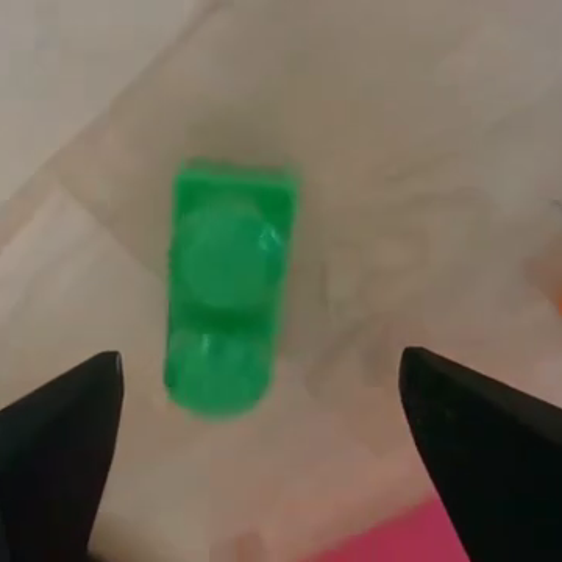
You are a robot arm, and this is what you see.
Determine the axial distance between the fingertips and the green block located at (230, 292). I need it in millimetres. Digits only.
8
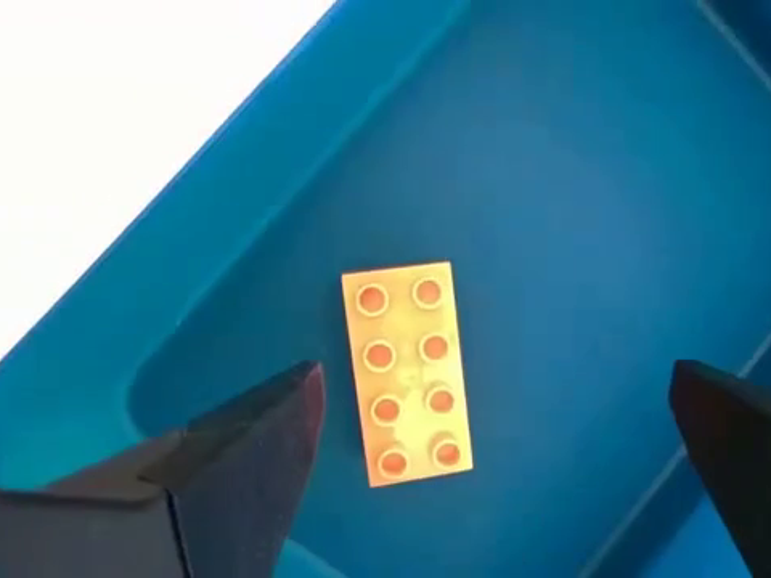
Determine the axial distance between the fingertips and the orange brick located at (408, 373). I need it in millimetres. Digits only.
35
